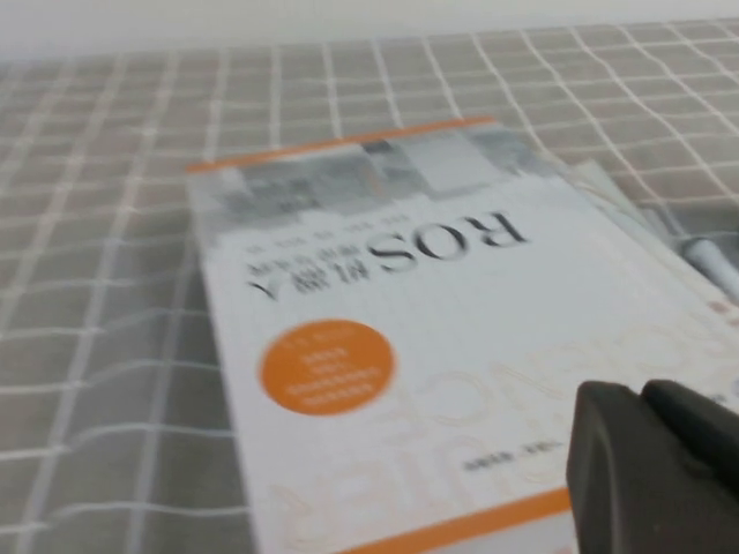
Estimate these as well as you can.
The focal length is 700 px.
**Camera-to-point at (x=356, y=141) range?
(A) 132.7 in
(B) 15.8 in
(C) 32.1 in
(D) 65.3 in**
B

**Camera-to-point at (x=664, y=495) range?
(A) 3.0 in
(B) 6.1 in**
A

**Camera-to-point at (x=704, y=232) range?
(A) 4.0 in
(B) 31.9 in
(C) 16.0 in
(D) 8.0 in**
C

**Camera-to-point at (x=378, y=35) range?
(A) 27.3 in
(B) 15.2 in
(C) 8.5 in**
A

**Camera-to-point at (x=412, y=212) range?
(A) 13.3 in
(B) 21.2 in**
A

